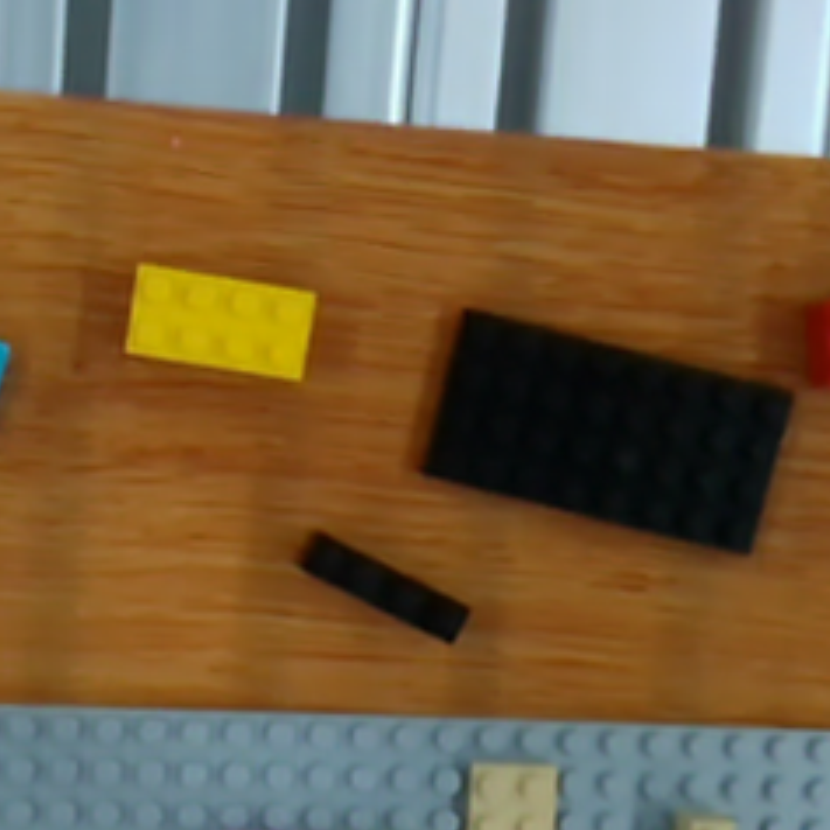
Teleop here, how wide is the black block at (597, 429) so I can set the jaws in centimeters? Just the number.
3.1

Give the true size of the black block at (597, 429) along its longest axis. Measure in centimeters. Just the number.
6.2

depth from camera for the black block at (597, 429)
Measure in centimeters. Just the number.
29.1

